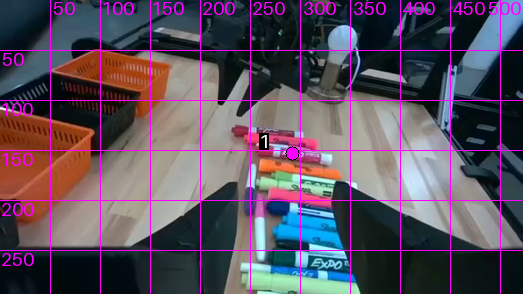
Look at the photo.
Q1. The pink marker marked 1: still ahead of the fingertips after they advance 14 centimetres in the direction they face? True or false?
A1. true

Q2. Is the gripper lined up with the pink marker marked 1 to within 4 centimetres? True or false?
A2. false

